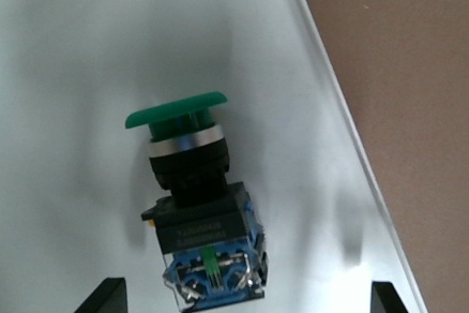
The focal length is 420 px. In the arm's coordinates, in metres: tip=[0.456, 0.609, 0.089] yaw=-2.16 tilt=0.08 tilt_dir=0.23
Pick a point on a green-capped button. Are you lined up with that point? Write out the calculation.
Green-capped button: at (197, 204)
Spot straight below the gripper: (252, 290)
Gap right in the picture ≈ -0.019 m
Gap up in the picture ≈ 0.037 m
Picture right, in the arm's axes = (cos(yaw), sin(yaw)) = (cos(-2.16), sin(-2.16)) = (-0.556, -0.831)
Picture up, in the arm's axes = (-sin(yaw), cos(yaw)) = (0.831, -0.556)
Move = gap right · picture right + gap up · picture up = -0.019 · (-0.556, -0.831) + 0.037 · (0.831, -0.556) = (0.041, -0.005) m
New position = tip + move = (0.456, 0.609) + (0.041, -0.005) = (0.497, 0.604) m
Distance to move = √(0.041² + (-0.005)²) = 0.041 m
Lined up (within 0.02 m)? 0.041 ≥ 0.02, so no
